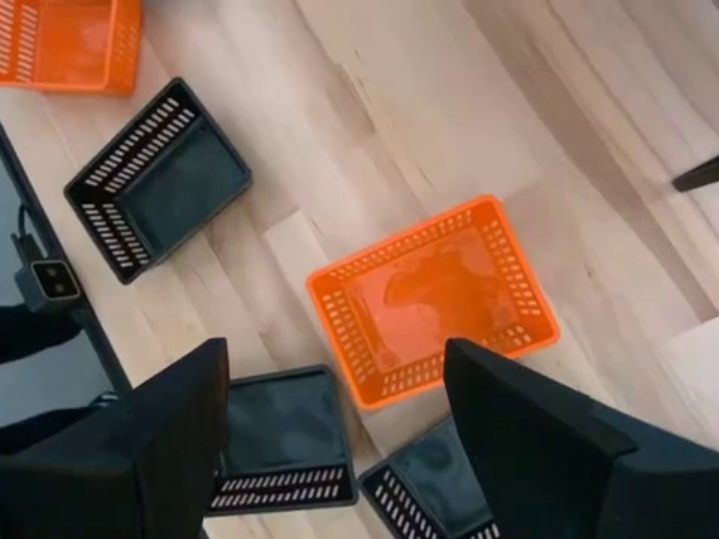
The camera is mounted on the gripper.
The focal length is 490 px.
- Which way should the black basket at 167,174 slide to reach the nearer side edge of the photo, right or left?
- Left
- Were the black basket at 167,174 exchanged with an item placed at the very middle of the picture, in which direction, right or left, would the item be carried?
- Left
